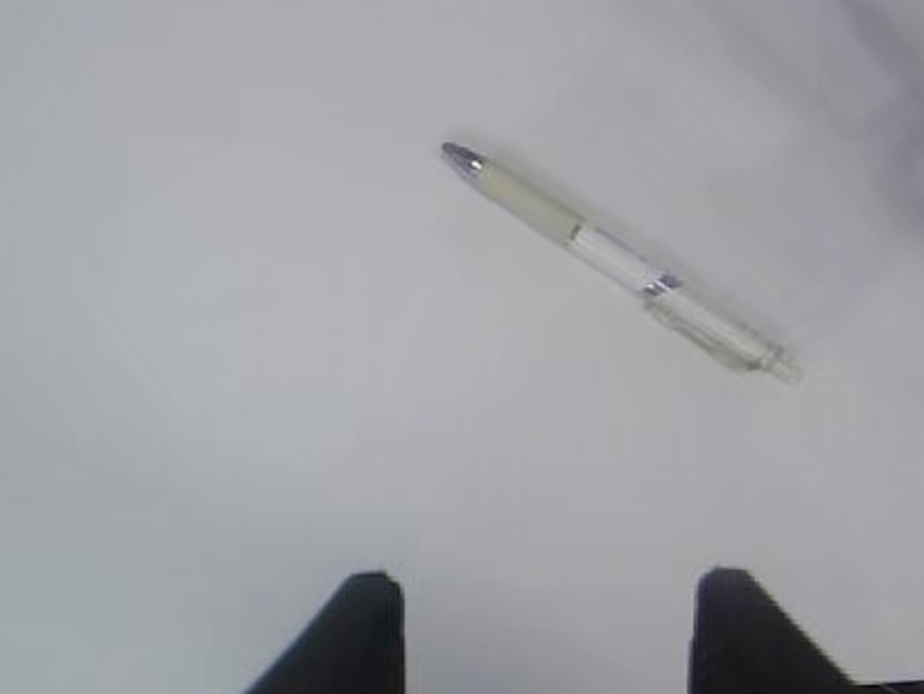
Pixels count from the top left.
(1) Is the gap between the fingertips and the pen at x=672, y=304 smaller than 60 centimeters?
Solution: yes
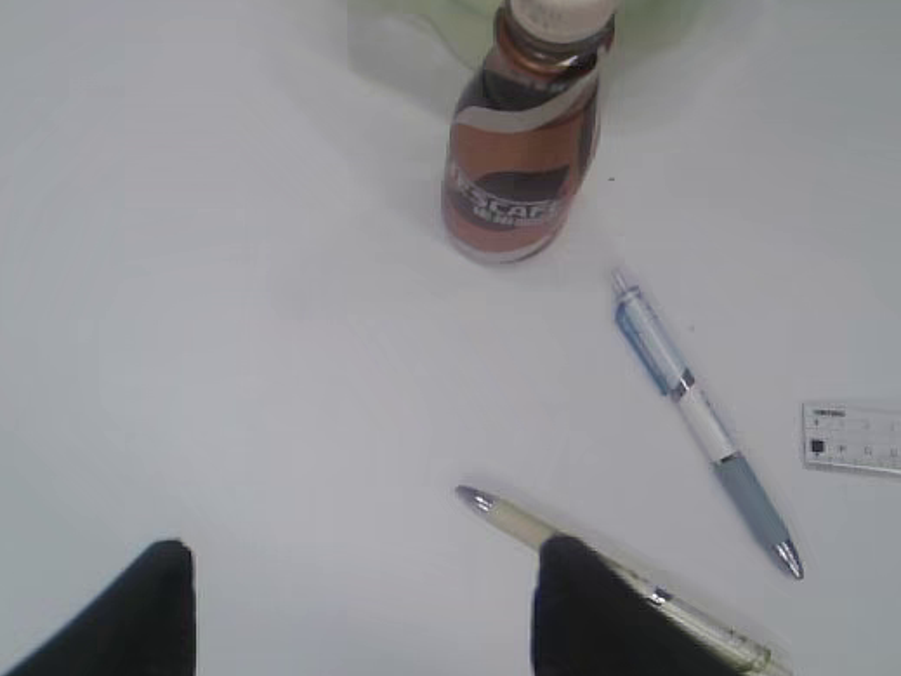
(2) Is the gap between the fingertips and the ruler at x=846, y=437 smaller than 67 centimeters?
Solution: yes
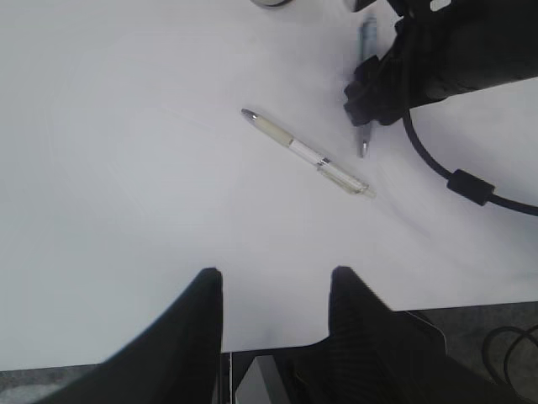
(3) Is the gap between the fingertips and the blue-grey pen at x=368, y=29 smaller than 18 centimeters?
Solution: no
